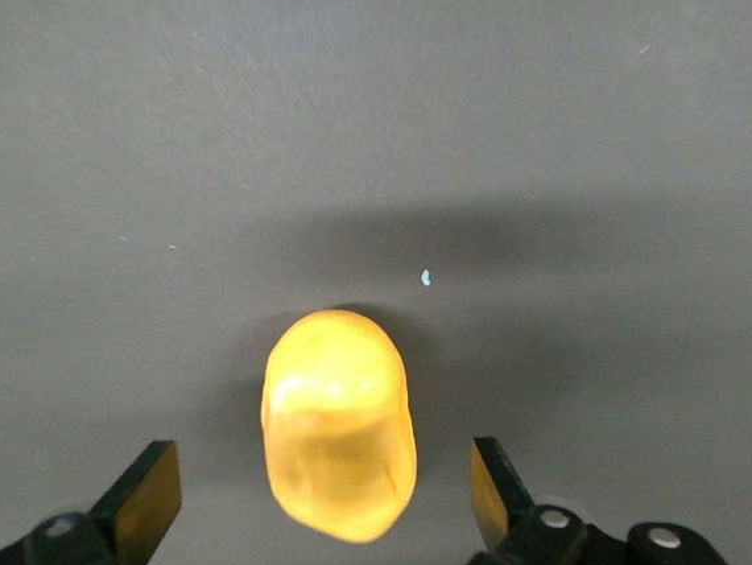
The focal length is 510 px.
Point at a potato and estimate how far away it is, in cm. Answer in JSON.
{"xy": [337, 423], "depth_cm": 17.6}
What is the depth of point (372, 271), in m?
0.215
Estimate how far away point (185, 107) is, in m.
0.199
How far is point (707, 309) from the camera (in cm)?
22.1
